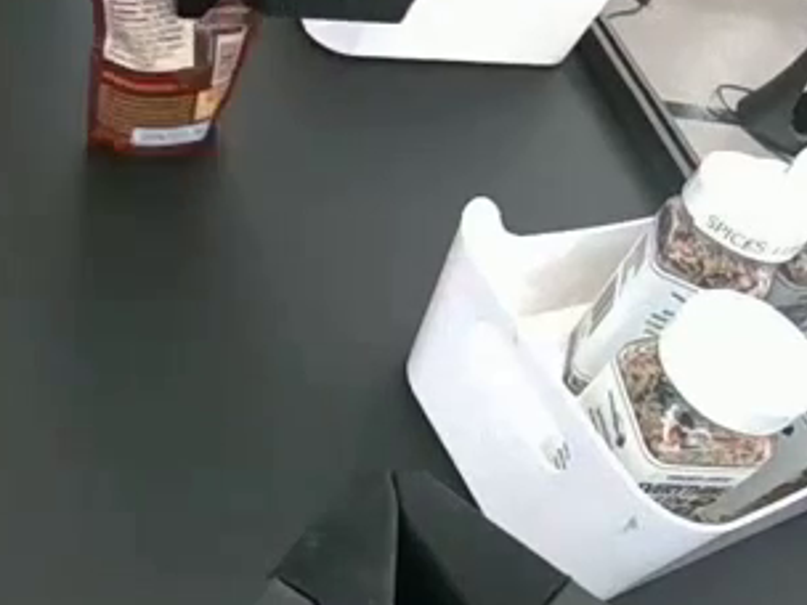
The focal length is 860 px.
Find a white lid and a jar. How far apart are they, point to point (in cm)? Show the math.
White lid: pixel (739, 356), depth ≈ 25.0 cm
Jar: pixel (691, 402), depth ≈ 24.7 cm
Gap in the image plane ≈ 2.0 cm
Depth gap = 25.0 − 24.7 = 0.3 cm
Straight-line distance = √(gap in the image plane² + depth gap²) = √(2.0² + 0.3²) = 2.0 cm
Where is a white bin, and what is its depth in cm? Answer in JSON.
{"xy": [556, 494], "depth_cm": 28.0}
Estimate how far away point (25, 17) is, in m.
0.430
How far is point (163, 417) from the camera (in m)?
0.315
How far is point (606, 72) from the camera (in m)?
0.542
